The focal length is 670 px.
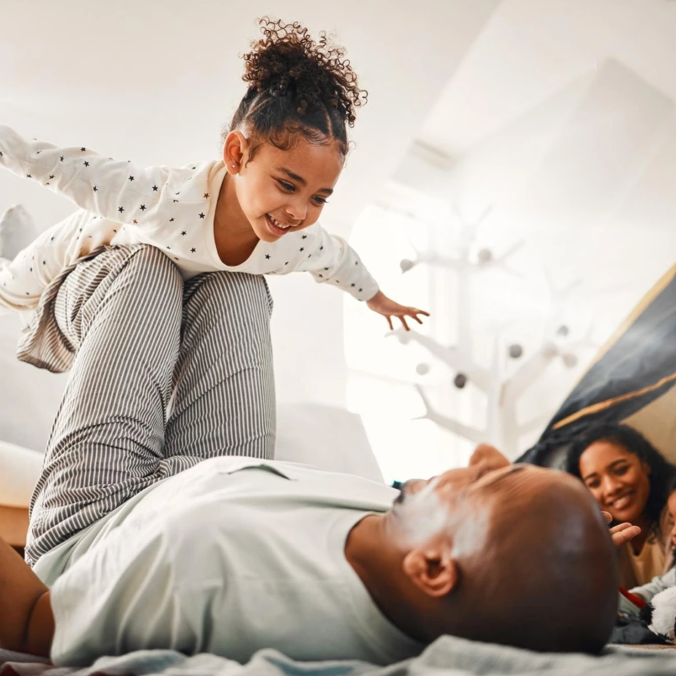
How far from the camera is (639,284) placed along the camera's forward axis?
5.99 feet

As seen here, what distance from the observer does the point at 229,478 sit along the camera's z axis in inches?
17.9

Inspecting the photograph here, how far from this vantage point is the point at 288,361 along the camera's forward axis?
1332 millimetres

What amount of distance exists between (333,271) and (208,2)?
53cm

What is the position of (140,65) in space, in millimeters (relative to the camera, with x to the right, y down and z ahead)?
(-336, -464, 1140)

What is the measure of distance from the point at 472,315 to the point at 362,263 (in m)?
1.08

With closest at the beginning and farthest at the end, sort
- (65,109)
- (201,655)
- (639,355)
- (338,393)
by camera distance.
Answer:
(201,655) → (65,109) → (338,393) → (639,355)

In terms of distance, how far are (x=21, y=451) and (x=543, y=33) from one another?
1421 mm

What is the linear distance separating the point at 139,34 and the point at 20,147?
1.32ft

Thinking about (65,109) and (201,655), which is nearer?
(201,655)

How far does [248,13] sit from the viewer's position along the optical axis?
46.0 inches

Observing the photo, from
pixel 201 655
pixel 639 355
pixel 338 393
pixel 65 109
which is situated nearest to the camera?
pixel 201 655

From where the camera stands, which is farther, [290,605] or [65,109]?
[65,109]

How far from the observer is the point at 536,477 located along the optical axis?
36cm

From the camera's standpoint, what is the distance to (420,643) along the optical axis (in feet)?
1.25

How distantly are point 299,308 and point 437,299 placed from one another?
82 centimetres

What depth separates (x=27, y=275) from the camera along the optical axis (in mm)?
1031

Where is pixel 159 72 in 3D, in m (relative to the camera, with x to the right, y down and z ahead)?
(-0.31, -0.46, 1.15)

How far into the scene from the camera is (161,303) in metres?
0.75

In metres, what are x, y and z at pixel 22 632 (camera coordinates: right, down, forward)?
(-0.19, 0.18, 0.41)

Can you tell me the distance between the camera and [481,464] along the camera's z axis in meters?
0.40

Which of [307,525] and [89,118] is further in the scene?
[89,118]

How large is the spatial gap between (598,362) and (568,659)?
168cm
